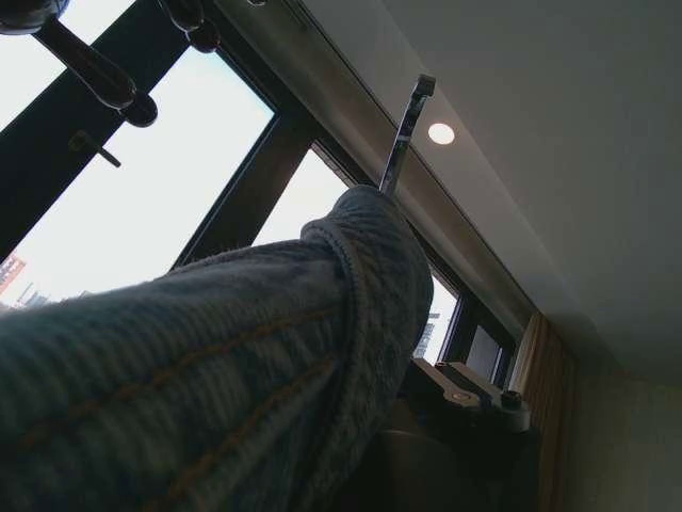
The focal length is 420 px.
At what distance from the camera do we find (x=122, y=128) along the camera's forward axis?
116.2cm

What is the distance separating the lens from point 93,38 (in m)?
1.115

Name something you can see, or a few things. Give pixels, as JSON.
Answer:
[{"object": "blue fabric", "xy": [214, 364]}, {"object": "clothes hanger", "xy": [405, 132]}]
